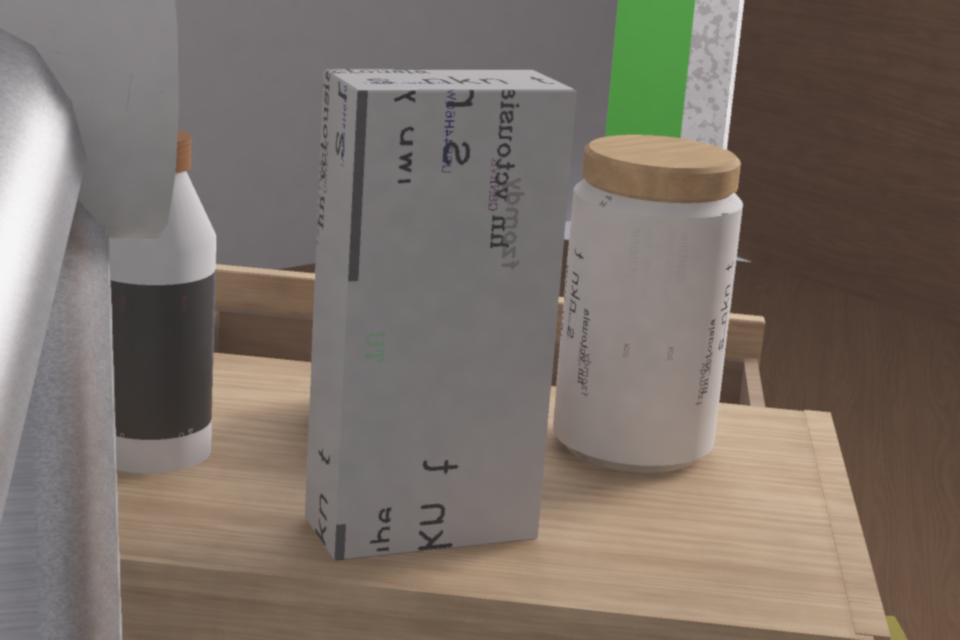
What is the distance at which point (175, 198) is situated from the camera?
0.701 m

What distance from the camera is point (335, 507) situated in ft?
2.138

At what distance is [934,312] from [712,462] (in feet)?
13.817

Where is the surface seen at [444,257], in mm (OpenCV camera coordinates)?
(-13, -23, 634)

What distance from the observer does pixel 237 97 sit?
4614 mm

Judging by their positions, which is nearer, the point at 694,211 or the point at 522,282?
the point at 522,282

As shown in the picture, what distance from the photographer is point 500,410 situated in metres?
0.663

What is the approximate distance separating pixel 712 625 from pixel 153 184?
0.882ft

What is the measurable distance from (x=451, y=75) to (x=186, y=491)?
20.5 centimetres

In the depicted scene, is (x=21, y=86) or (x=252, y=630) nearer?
(x=21, y=86)

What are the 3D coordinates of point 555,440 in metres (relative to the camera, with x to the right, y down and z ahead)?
(0.034, 0.055, 0.791)

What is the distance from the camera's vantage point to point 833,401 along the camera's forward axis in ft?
13.590

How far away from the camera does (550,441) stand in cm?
79.0

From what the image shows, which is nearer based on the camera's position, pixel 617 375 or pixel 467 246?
pixel 467 246

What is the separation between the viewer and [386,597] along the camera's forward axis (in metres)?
0.641

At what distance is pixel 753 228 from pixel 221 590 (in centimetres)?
472.6

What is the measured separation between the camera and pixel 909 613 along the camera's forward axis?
3101 millimetres

